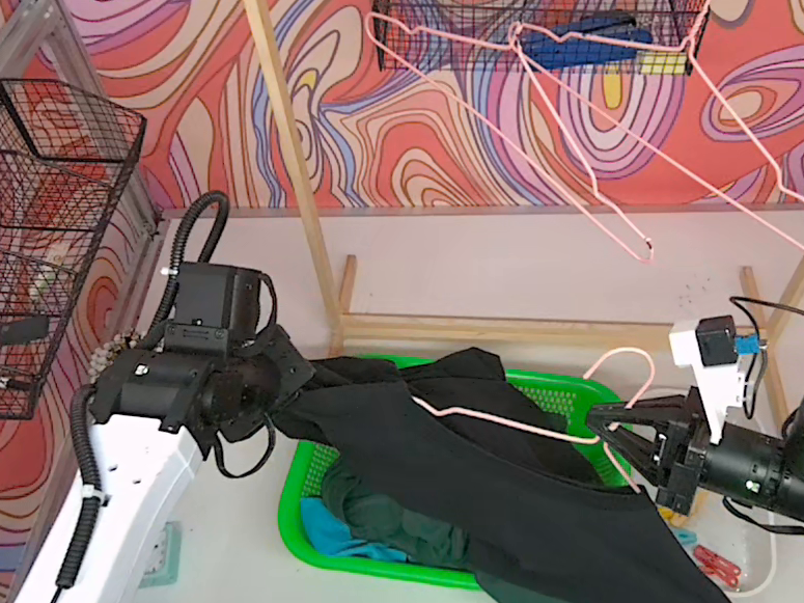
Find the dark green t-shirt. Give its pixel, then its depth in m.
(367, 517), 0.779 m
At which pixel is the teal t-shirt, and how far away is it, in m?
(332, 536), 0.800 m
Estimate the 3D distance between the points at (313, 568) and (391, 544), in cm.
8.3
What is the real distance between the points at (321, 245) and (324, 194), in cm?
34.3
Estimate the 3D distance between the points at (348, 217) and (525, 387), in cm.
49.6
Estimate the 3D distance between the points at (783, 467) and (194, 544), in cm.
66.7
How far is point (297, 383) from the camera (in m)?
0.694
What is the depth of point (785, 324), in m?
0.990
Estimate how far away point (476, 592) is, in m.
0.761
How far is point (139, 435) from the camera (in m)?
0.496
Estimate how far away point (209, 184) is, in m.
1.226
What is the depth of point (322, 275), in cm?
95.1
